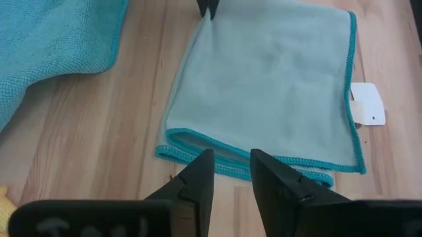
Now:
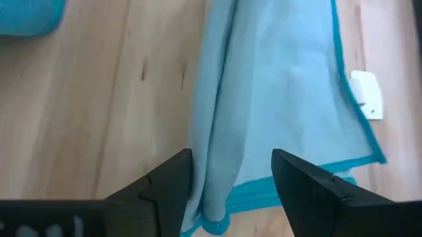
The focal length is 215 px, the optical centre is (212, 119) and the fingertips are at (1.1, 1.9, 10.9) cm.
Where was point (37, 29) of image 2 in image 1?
[101, 68]
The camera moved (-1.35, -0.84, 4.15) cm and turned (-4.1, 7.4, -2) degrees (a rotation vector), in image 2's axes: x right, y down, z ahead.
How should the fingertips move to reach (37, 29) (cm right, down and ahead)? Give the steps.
Same point in image 1: (101, 68)
Lens distortion: small
Corrected for the turn = (101, 68) rotated by (4.1, -7.4, 2) degrees = (63, 42)
Shift in x = 63 - 37 = 26 px
Pixels from centre = 63 - 212 = -149 px
Depth = (focal length × move right - pixels from centre × move ahead) / shift = (215 × (-1.35) - (-149) × 4.15) / 26 = (-290.25 - (-618.35)) / 26 = 328.1 / 26 = 12.6 cm
Right of the camera ≈ -10.4 cm
Down from the camera ≈ -5.4 cm
Offset = (right, down, depth) - fingertips = (-10.4, -5.4, 12.6) - (1.1, 1.9, 10.9) = (-11.5, -7.3, 1.7) cm
Is that point where the fingertips would close? no
